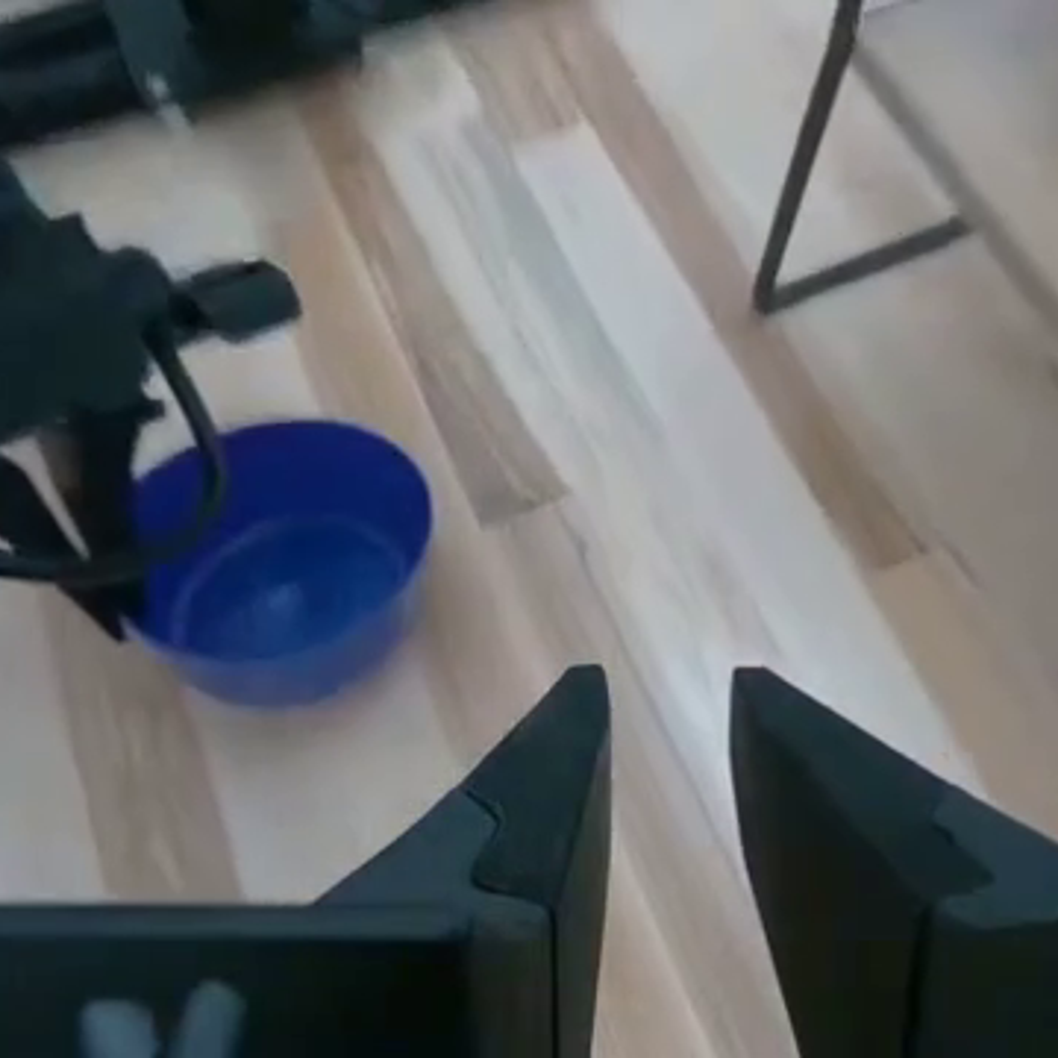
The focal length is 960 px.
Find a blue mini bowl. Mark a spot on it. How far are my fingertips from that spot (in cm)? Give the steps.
Where the fingertips would meet: at (671, 697), depth ≈ 10.9 cm
Blue mini bowl: at (283, 603), depth ≈ 37.1 cm
Ahead = object depth - fingertip depth = 37.1 - 10.9 = 26.2 cm
Right of the fingertips ≈ -12.5 cm
Down from the fingertips ≈ 0.8 cm
Straight-line distance = √(ahead² + right² + down²) = √(26.2² + (-12.5)² + 0.8²) = 29.0 cm
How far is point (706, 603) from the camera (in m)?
0.379
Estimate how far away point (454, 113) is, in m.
0.482
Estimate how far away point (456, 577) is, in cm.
38.5
